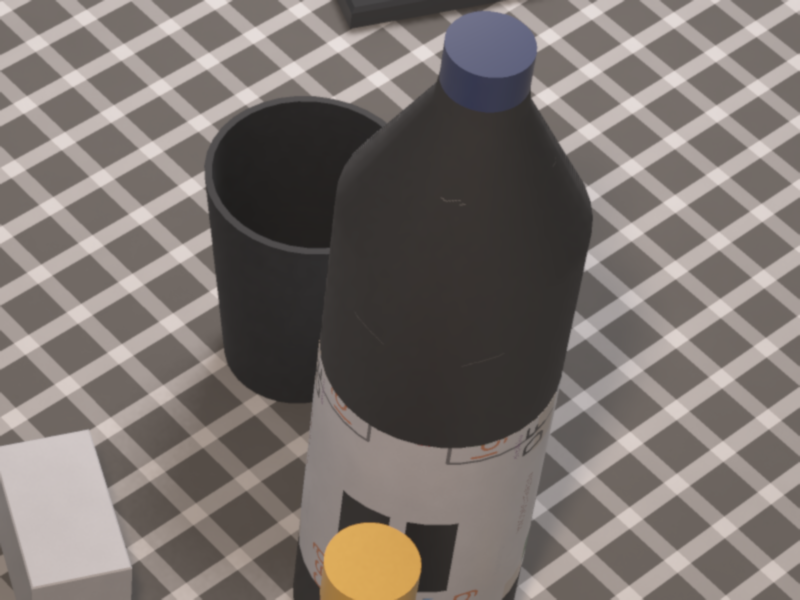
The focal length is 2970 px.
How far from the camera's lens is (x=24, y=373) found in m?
1.24

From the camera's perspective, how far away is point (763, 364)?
50.39 inches

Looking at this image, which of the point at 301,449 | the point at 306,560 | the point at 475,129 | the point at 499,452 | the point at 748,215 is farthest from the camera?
the point at 748,215

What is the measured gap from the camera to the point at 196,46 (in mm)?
1373

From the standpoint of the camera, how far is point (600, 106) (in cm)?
137.1

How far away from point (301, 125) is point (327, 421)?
185 mm

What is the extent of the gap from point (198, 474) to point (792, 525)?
24.6cm

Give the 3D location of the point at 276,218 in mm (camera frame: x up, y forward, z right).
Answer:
(34, 1244, -52)

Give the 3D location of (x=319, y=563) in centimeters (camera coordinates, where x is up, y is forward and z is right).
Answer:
(-10.0, 112.7, -3.1)

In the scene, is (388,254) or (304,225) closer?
(388,254)

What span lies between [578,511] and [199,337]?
0.18 meters

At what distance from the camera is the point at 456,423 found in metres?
1.03

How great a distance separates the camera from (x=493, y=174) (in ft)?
3.16

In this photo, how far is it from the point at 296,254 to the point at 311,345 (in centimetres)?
6.5

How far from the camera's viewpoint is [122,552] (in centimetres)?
112.8

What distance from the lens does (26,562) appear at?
1.12 m

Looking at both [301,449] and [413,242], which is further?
[301,449]
